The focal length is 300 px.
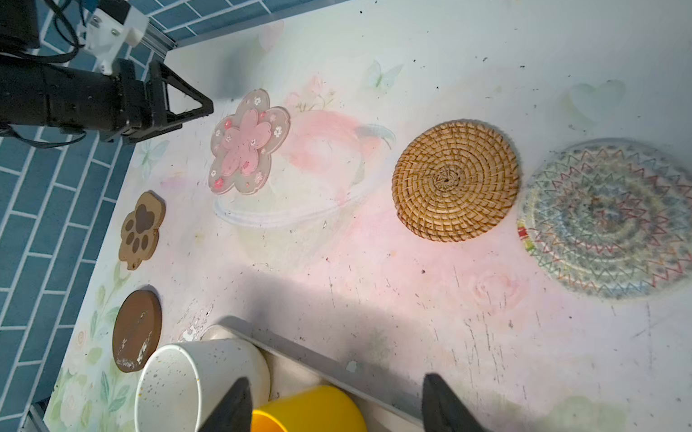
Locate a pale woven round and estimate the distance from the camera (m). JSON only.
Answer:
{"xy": [617, 218], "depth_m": 0.225}

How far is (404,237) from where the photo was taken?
0.295 m

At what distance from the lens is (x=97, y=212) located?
0.605m

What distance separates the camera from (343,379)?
288 millimetres

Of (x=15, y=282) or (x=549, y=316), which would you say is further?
(x=15, y=282)

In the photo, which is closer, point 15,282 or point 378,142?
point 378,142

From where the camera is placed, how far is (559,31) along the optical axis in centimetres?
27.7

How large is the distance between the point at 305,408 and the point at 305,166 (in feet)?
0.799

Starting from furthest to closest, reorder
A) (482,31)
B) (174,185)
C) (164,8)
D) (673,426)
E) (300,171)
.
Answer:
1. (164,8)
2. (174,185)
3. (300,171)
4. (482,31)
5. (673,426)

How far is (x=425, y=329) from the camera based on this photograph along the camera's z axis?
10.53 inches

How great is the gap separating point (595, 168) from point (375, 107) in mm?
205

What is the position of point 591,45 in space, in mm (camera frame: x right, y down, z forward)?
(202, -132, 263)

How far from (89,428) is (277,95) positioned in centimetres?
55.9

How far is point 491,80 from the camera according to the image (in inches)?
11.57

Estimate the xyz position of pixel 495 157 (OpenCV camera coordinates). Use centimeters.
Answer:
(12.9, -4.7, 27.2)

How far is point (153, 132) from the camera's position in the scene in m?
0.334

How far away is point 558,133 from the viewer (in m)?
0.258

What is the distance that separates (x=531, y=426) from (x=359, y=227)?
19.7cm
